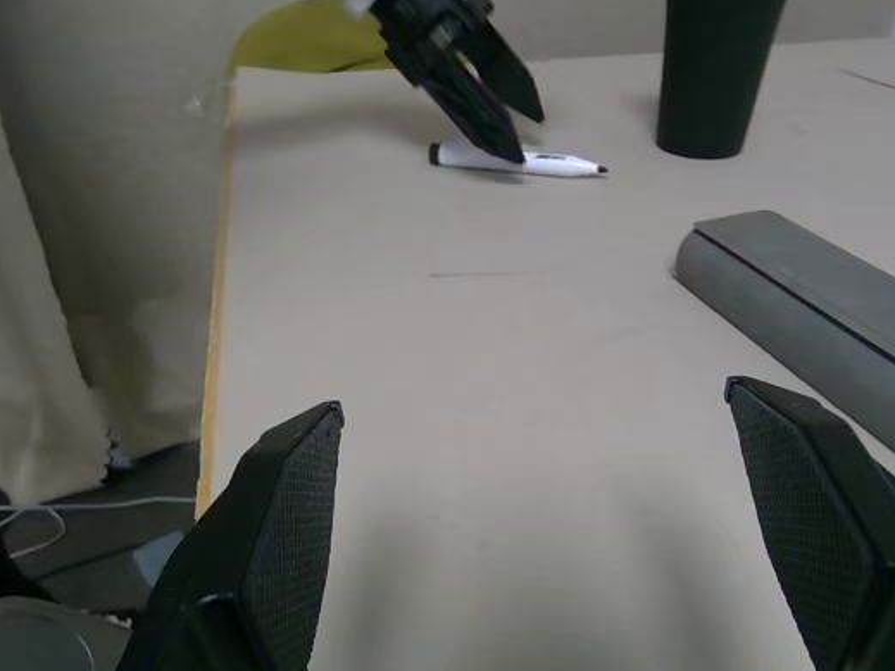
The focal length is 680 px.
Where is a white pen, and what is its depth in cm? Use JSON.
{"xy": [454, 156], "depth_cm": 42.9}
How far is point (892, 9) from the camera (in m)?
1.215
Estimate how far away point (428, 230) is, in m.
0.358
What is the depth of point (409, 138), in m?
0.479
